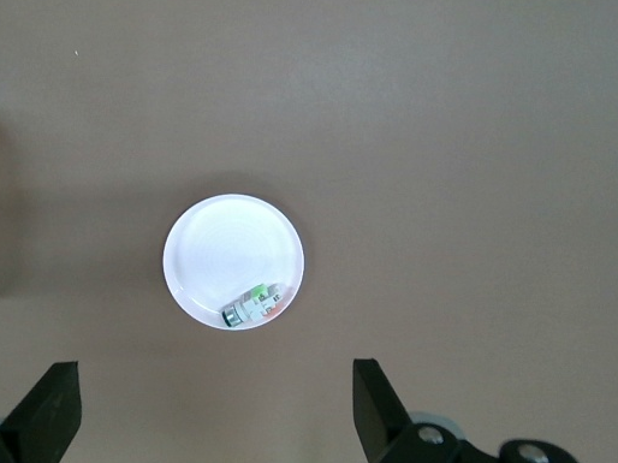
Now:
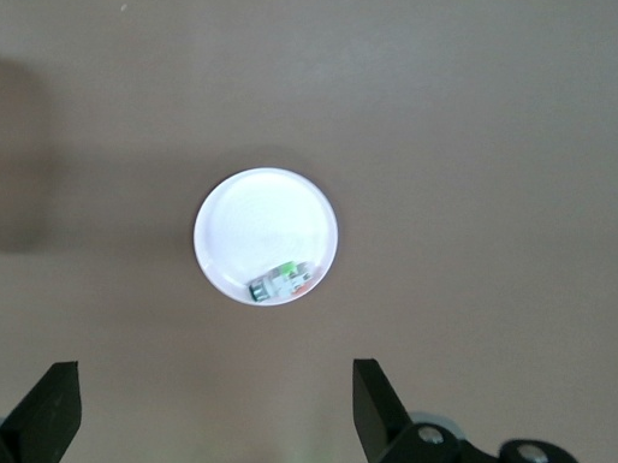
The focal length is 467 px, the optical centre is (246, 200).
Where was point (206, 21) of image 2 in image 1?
[156, 58]
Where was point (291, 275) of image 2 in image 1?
[261, 298]
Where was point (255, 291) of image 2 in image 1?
[228, 317]
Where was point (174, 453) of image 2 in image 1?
out of view
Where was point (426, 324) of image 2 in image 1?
[402, 334]
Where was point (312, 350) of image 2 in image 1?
[292, 371]
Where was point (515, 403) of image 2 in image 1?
[502, 407]
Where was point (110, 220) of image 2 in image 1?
[81, 258]
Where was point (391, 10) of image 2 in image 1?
[332, 32]
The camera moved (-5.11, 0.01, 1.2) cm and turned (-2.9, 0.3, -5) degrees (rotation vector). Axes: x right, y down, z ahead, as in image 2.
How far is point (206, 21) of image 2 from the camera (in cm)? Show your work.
Same point in image 1: (156, 58)
Lens distortion: small
With the camera's turn undone = (156, 58) rotated by (2.9, -0.3, 5) degrees = (166, 24)
Parallax in x = 166 − 206 = -40 px
Pixels from centre = 166 − 246 = -80 px
Depth = (focal length × move right − pixels from centre × move ahead) / parallax = (467 × (-5.11) − (-80) × 1.2) / (-40) = (-2386.37 − (-96)) / (-40) = -2290.37 / (-40) = 57.3 cm
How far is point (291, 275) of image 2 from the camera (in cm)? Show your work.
Same point in image 1: (261, 298)
Lens distortion: small
With the camera's turn undone = (261, 298) rotated by (2.9, -0.3, 5) degrees = (251, 274)
Parallax in x = 251 − 291 = -40 px
Pixels from centre = 251 − 246 = 5 px
Depth = (focal length × move right − pixels from centre × move ahead) / parallax = (467 × (-5.11) − 5 × 1.2) / (-40) = (-2386.37 − 6) / (-40) = -2392.37 / (-40) = 59.8 cm
